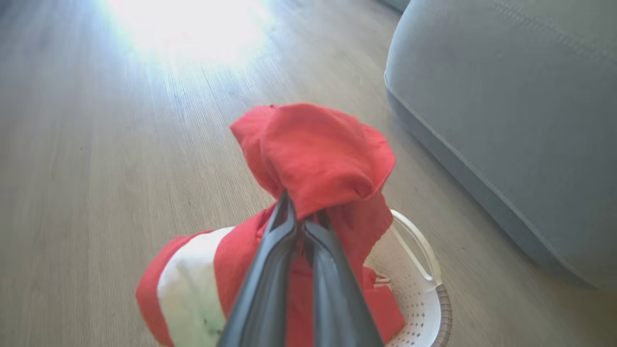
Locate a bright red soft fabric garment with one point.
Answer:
[317,153]

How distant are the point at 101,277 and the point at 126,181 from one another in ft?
0.774

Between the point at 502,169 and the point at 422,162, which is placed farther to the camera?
the point at 422,162

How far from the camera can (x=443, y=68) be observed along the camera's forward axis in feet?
1.336

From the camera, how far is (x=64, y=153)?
679 mm

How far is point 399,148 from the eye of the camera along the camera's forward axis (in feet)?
2.016

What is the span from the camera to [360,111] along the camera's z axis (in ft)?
2.321

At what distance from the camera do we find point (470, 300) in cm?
41.3

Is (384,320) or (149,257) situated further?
(149,257)

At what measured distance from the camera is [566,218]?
0.996 ft

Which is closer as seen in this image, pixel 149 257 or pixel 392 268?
pixel 392 268

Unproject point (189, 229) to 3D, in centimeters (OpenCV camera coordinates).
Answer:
(-25.9, 13.7, 52.0)

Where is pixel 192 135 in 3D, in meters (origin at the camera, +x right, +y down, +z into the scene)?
(-0.331, -0.091, 0.685)

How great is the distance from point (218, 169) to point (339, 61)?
58.7 cm

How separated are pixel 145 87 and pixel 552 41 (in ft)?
3.483

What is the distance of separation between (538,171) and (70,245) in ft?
2.966

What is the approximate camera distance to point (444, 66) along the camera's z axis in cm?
40.4

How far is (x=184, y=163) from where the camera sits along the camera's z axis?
2.057 ft
